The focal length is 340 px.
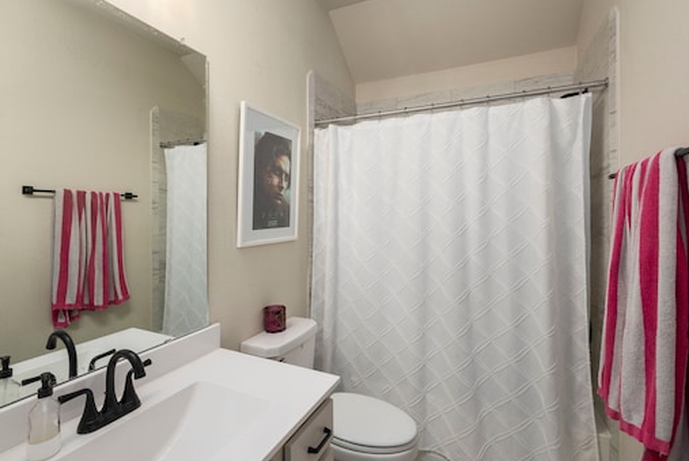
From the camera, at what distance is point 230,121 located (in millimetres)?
1348

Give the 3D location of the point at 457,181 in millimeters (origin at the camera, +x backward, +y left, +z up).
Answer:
(-1654, -546, 244)

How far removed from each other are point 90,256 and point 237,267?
58 centimetres

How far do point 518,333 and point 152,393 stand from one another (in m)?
1.45

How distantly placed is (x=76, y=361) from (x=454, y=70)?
2.55 meters

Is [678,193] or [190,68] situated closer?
[678,193]

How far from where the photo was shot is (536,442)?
1.56m

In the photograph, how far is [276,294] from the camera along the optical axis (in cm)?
169

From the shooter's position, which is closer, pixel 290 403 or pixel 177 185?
pixel 290 403

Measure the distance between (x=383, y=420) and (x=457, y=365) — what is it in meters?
0.46

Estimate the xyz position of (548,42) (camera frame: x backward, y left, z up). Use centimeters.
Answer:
(-207, -126, 117)

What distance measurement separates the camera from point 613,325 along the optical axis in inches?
42.9

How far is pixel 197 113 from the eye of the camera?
46.6 inches

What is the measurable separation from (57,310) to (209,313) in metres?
0.50

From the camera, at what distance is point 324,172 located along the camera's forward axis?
6.37 ft

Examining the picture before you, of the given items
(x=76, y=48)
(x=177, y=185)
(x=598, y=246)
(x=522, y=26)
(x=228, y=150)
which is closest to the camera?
(x=76, y=48)

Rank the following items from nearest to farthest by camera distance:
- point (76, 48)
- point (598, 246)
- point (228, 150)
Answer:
point (76, 48) < point (228, 150) < point (598, 246)

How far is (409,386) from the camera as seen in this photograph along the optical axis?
1.78m

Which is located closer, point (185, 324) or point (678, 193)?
point (678, 193)

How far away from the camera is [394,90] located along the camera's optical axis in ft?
8.25

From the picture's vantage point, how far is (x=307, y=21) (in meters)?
1.89

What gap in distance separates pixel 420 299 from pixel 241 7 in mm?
1578

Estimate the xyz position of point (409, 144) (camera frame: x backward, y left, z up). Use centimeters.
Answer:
(-175, -34, 45)
